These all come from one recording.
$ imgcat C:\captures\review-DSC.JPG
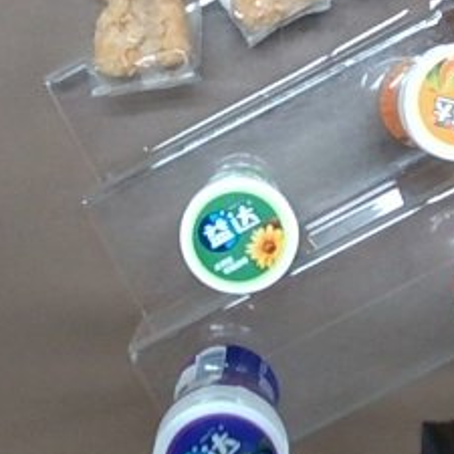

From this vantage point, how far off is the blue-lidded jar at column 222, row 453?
30.1 centimetres
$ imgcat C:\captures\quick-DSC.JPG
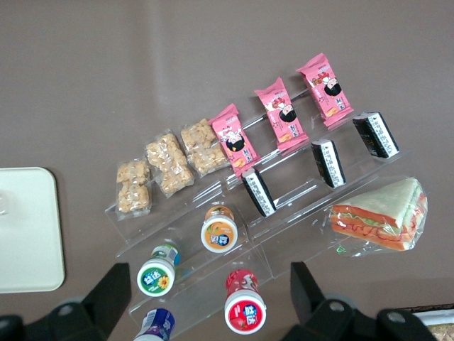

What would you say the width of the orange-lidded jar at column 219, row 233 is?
5.3 centimetres
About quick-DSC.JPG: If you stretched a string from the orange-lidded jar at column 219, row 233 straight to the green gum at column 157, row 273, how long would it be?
11.3 centimetres
